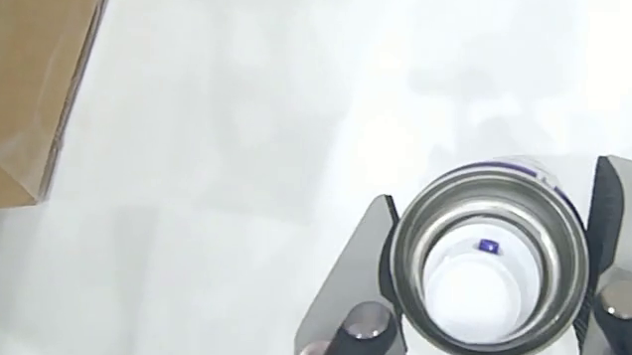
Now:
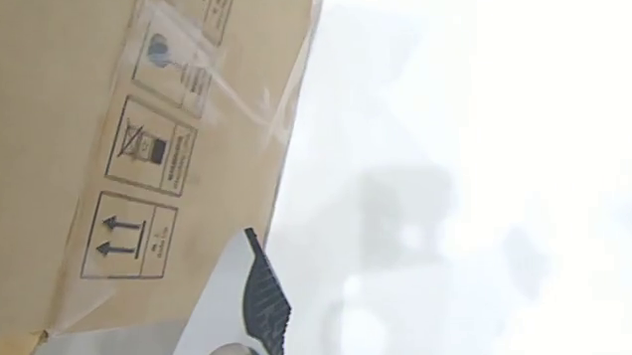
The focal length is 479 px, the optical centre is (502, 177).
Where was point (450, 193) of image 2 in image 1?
[337, 113]
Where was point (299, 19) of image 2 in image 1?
out of view
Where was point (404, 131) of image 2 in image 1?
out of view
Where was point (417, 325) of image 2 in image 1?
[246, 291]
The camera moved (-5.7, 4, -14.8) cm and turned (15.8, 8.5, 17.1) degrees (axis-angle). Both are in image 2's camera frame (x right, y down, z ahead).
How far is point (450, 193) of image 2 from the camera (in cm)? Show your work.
In image 1: (337, 113)
Lens distortion: small
Without the rotation = (337, 113) rotated by (-15.8, -8.5, -17.1) degrees = (257, 312)
Parallax in x = 257 - 450 = -193 px
Pixels from centre = 257 - 502 = -245 px
Depth = (focal length * move right - pixels from centre * move ahead) / parallax = (479 * (-5.7) - (-245) * (-14.8)) / (-193) = (-2730.3 - 3626) / (-193) = -6356.3 / (-193) = 32.9 cm
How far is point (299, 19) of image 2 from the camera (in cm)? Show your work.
In image 1: out of view, so can't triangulate
Depth by eye ≈ 31.3 cm
